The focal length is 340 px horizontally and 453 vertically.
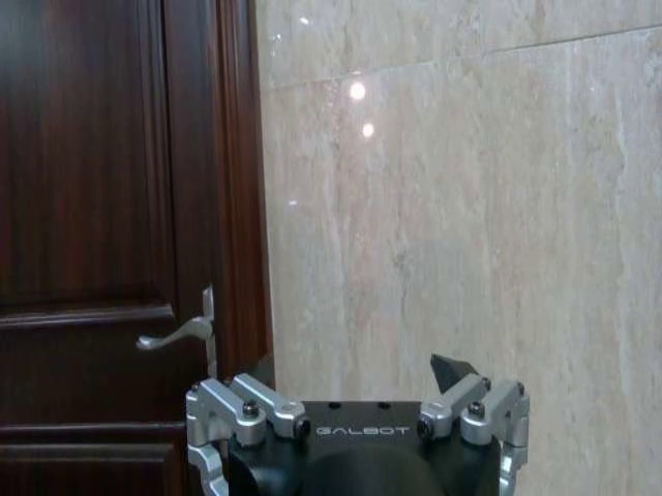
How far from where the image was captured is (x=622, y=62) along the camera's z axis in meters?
0.346

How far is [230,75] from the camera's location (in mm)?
395

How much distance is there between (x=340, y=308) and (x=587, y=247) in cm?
26.9

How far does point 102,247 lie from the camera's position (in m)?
0.557

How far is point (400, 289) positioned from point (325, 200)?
117mm

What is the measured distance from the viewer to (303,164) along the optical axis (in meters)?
0.401

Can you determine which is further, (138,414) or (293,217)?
(138,414)

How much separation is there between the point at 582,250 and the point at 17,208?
2.783 ft

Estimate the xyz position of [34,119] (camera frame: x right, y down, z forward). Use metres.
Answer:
(-0.513, -0.171, 0.574)

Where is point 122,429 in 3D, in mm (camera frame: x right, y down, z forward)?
(-354, 222, 558)

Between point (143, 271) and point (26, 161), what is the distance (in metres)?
0.263

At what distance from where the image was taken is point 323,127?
39.7cm

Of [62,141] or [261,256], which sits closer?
[261,256]

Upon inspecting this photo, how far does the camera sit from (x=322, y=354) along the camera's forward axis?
0.404m

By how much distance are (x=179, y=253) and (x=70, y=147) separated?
9.47 inches

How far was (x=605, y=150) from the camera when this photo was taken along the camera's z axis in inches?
13.78

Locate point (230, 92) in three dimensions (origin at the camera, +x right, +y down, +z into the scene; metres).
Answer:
(-0.123, -0.142, 0.395)

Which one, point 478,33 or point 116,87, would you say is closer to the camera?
point 478,33

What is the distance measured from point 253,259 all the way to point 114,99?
366 mm

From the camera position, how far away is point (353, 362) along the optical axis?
0.398 metres

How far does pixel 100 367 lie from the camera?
1.843 ft
